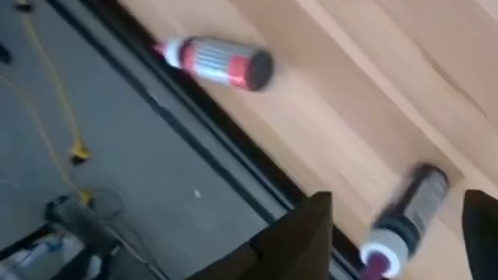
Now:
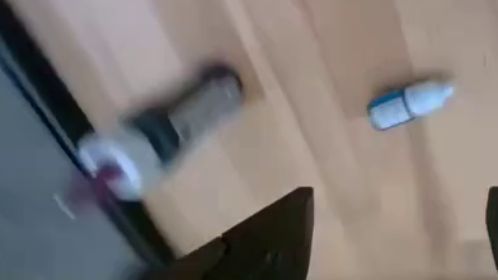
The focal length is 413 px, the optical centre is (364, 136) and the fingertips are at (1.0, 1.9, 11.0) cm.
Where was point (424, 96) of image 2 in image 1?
out of view
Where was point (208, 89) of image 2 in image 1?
[422, 186]
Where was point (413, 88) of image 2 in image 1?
out of view
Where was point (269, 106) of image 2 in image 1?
[471, 183]
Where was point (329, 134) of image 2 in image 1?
out of view
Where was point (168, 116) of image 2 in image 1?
[402, 212]
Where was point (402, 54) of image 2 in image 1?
out of view
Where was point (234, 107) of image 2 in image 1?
[445, 193]
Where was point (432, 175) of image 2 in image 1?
out of view
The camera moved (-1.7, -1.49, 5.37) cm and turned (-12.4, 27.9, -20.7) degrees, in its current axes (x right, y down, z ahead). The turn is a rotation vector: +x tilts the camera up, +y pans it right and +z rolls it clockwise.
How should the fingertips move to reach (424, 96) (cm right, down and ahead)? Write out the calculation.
Match in image 1: out of view, so can't triangulate
Estimated depth ≈ 22.1 cm
Right of the camera = (x − centre x) × depth ÷ focal length = (424 − 364) × 22.1 ÷ 413 = 3.2 cm
Down from the camera = (y − centre y) × depth ÷ focal length = (96 − 136) × 22.1 ÷ 413 = -2.1 cm
From the fingertips = (right, down, depth) − fingertips = (3.2, -2.1, 22.1) − (1.0, 1.9, 11.0) = (2.2, -4.0, 11.1) cm
Would the fingertips close on that exact spot? no
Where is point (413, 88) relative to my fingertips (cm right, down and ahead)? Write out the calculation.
Match in image 1: out of view, so can't triangulate
Estimated depth ≈ 22.4 cm
Right of the camera = (x − centre x) × depth ÷ focal length = (413 − 364) × 22.4 ÷ 413 = 2.7 cm
Down from the camera = (y − centre y) × depth ÷ focal length = (88 − 136) × 22.4 ÷ 413 = -2.6 cm
From the fingertips = (right, down, depth) − fingertips = (2.7, -2.6, 22.4) − (1.0, 1.9, 11.0) = (1.7, -4.5, 11.4) cm
Would the fingertips close on that exact spot? no
